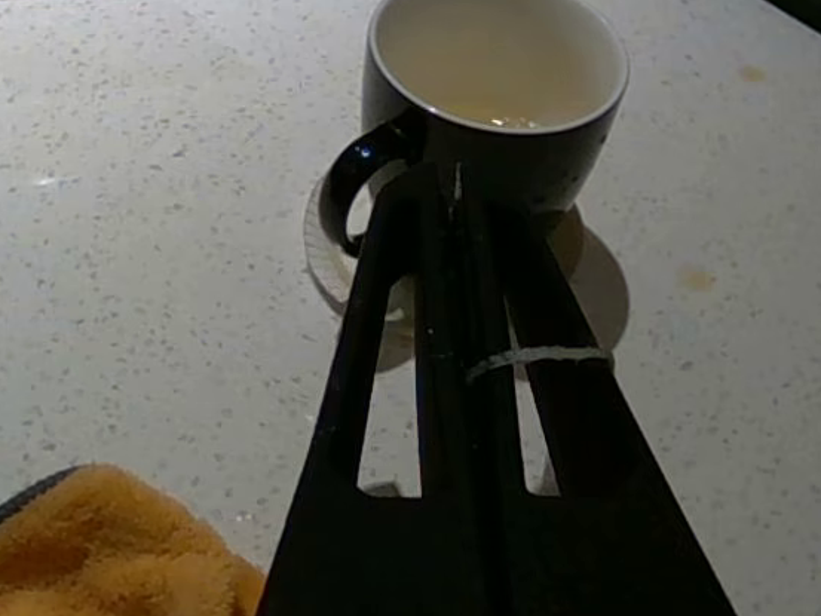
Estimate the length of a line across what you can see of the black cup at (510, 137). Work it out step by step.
Real size: about 8.3 cm
Edges: (362, 93), (594, 162)
Size in the image = sqrt((594 - 362)^2 + (162 - 93)^2) = 242 px
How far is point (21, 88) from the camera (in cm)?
44.1
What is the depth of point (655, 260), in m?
0.411
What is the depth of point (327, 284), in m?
0.380
